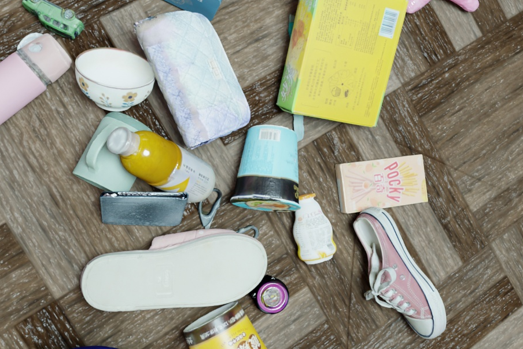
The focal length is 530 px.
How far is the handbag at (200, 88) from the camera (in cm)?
78.6
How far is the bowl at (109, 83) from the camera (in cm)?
77.9
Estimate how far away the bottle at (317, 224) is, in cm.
85.3
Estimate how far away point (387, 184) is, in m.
0.897
